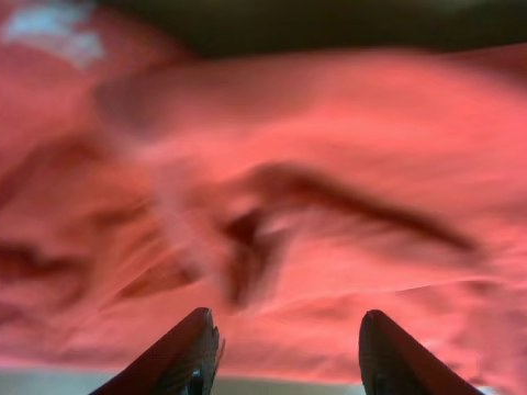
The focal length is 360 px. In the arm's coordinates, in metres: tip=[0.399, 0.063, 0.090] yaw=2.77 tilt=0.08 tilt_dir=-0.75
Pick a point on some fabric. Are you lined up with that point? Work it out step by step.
Fabric: pixel (301, 190)
Spot straight below the gripper: (299, 208)
Error right in the picture ≈ 0.001 m
Error up in the picture ≈ 0.007 m
Picture right, in the arm's axes = (cos(yaw), sin(yaw)) = (cos(2.77), sin(2.77)) = (-0.932, 0.363)
Picture up, in the arm's axes = (-sin(yaw), cos(yaw)) = (-0.363, -0.932)
Move = error right × picture right + error up × picture up = 0.001 × (-0.932, 0.363) + 0.007 × (-0.363, -0.932) = (-0.003, -0.006) m
Target = tip + move = (0.399, 0.063) + (-0.003, -0.006) = (0.396, 0.057) m
Distance to move = √((-0.003)² + (-0.006)²) = 0.007 m
Lined up (within 0.02 m)? 0.007 < 0.02, so yes
